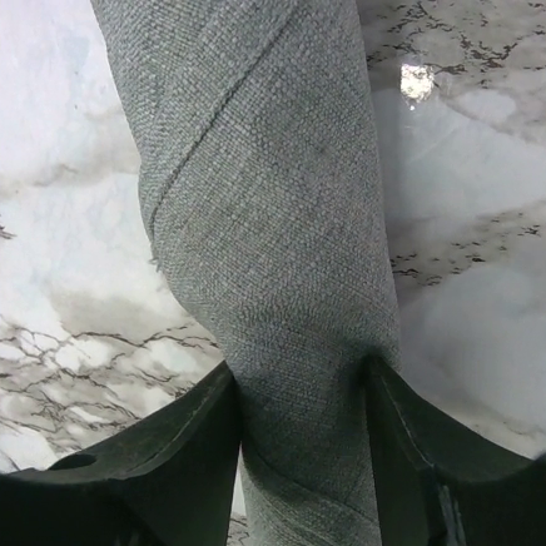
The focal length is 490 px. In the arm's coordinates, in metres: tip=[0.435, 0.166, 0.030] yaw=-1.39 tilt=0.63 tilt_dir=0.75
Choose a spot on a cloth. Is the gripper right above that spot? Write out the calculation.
Cloth: pixel (244, 93)
Going straight down, the gripper lands at: (305, 368)
Offset right in the image: about -0.001 m
Offset up in the image: about 0.075 m
Image right, in the arm's axes = (cos(yaw), sin(yaw)) = (cos(-1.39), sin(-1.39)) = (0.180, -0.984)
Image up, in the arm's axes = (-sin(yaw), cos(yaw)) = (0.984, 0.180)
Move = offset right * image right + offset up * image up = -0.001 * (0.180, -0.984) + 0.075 * (0.984, 0.180) = (0.074, 0.014) m
New position = tip + move = (0.435, 0.166) + (0.074, 0.014) = (0.509, 0.180) m
Distance to move = sqrt(0.074^2 + 0.014^2) = 0.075 m
Lined up (within 0.02 m)? 0.075 >= 0.02, so no
